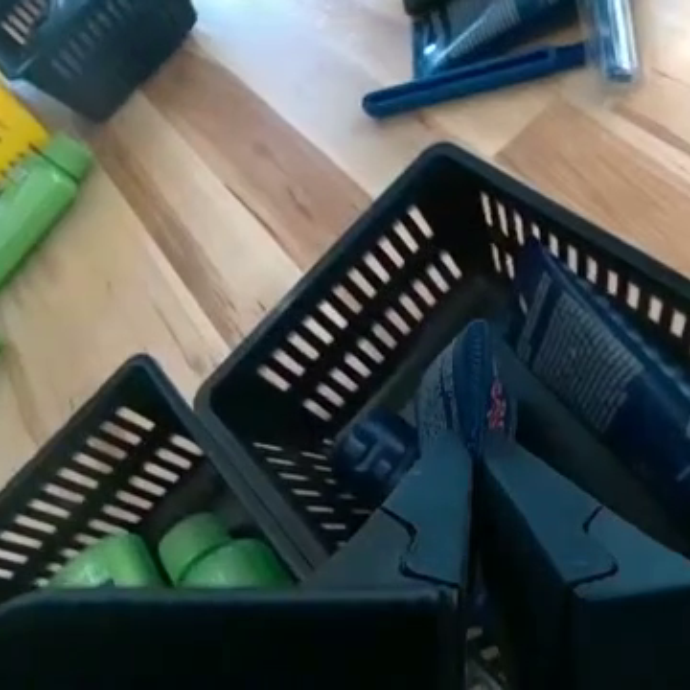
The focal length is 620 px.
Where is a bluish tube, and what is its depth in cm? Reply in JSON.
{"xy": [643, 401], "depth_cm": 15.9}
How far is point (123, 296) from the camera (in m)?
0.295
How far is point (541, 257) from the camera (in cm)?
18.0
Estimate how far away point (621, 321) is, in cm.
16.5
